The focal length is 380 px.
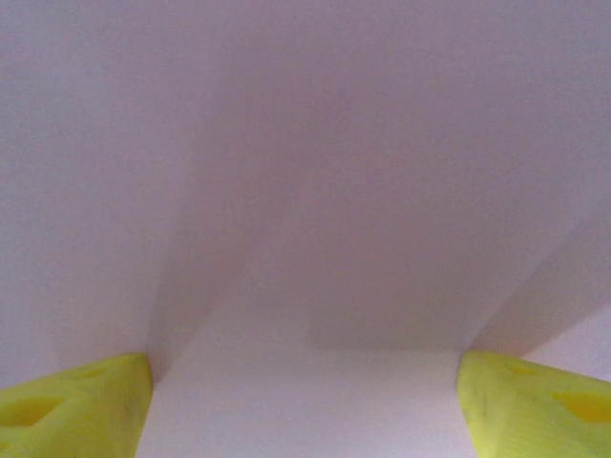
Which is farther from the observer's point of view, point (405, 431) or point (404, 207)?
point (405, 431)

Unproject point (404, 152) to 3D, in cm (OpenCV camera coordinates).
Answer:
(2.1, -1.6, 7.6)

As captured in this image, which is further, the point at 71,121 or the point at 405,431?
the point at 405,431

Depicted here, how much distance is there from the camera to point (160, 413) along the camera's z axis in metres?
0.100

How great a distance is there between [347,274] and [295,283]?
12 millimetres

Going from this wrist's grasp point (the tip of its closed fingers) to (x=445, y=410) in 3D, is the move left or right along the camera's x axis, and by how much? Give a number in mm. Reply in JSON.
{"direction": "right", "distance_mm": 37}

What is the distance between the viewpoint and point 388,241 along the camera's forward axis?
8.3 cm

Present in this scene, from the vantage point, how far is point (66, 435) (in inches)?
2.44

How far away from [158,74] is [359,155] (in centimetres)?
4.3

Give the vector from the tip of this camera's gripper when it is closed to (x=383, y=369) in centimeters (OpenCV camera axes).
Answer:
(2.0, 0.0, 0.1)

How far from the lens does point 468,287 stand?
0.086 m

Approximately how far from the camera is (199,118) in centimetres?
7.5

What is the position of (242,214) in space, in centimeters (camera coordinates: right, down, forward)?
(-1.3, -0.3, 8.1)

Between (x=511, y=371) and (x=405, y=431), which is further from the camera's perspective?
(x=405, y=431)

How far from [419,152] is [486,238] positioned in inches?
0.98

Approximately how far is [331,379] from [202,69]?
0.078 metres

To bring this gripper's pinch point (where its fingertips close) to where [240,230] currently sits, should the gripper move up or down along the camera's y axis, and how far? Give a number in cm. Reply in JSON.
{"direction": "up", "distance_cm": 3.5}

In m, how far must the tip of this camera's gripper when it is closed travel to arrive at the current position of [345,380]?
0.011

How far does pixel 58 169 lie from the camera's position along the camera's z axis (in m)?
0.079

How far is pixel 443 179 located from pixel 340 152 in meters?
0.022

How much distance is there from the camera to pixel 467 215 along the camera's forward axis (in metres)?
0.080

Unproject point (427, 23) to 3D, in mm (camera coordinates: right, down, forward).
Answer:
(23, -38, 68)

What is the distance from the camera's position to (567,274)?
8.4 centimetres

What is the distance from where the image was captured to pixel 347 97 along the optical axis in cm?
7.3

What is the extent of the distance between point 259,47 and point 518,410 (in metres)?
0.084
